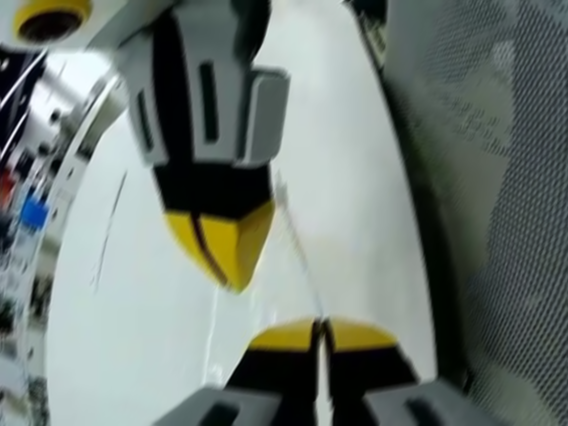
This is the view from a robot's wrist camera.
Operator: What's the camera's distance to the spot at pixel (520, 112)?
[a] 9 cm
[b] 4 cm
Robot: a
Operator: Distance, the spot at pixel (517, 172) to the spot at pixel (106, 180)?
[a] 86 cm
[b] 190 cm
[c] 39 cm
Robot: a
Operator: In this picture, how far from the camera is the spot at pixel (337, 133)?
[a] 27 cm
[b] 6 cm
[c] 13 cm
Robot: a
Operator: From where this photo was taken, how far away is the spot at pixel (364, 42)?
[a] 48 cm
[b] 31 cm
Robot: b
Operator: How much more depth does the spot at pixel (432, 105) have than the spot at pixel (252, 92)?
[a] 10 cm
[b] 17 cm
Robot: a
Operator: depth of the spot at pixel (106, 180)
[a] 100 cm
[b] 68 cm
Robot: b
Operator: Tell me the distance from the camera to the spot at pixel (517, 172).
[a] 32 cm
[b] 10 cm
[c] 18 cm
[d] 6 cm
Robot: b
